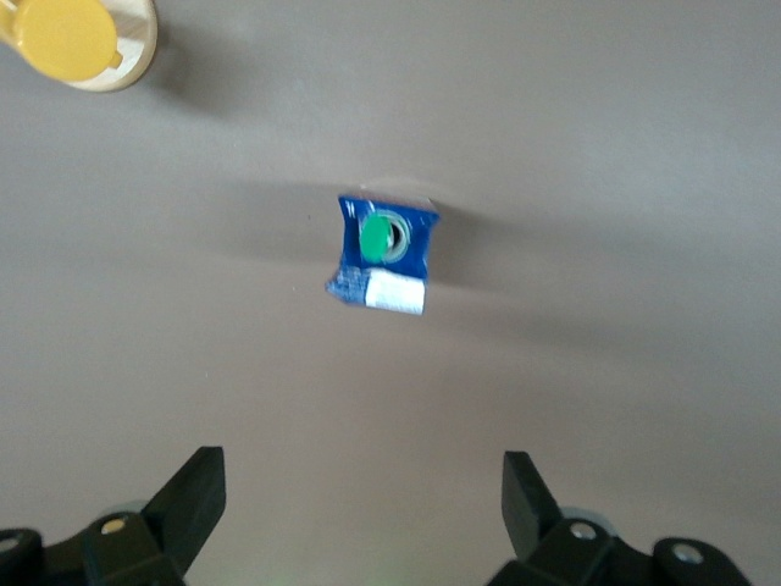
Could you estimate how far the yellow cup at pixel (x=67, y=38) is from the fingertips of the gripper? -> 0.369 m
Where does the blue milk carton at pixel (x=385, y=253) lie vertically with respect to the gripper's line of approach, according to the wrist camera? -> up 0.079 m
Looking at the image, how far left or right of the fingertips is the blue milk carton at pixel (x=385, y=253)? -> right 0.004 m
